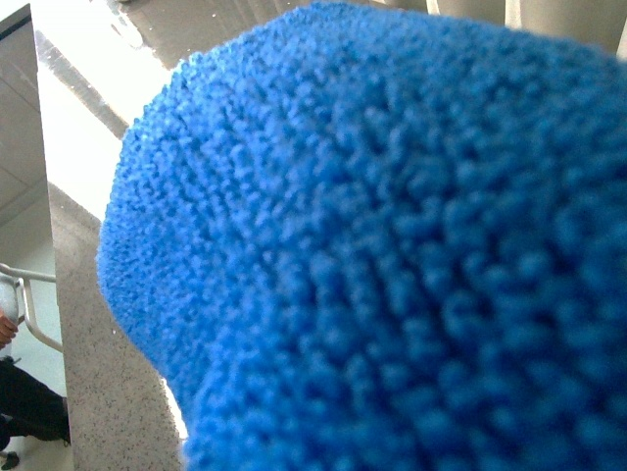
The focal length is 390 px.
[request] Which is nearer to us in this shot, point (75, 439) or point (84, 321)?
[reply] point (75, 439)
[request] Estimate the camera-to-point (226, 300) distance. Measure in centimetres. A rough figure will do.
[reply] Looks like 6 cm.
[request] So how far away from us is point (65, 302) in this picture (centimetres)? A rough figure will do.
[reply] The depth is 51 cm.
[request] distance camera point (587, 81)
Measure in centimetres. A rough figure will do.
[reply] Close to 6 cm.
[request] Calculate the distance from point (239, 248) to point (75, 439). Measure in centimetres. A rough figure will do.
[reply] Somewhere around 43 cm.
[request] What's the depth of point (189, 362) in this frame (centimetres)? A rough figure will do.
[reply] About 7 cm from the camera.
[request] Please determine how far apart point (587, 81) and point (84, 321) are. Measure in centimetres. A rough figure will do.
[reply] Looks like 54 cm.
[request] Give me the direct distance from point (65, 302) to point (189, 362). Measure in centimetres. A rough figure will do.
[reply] roughly 54 cm
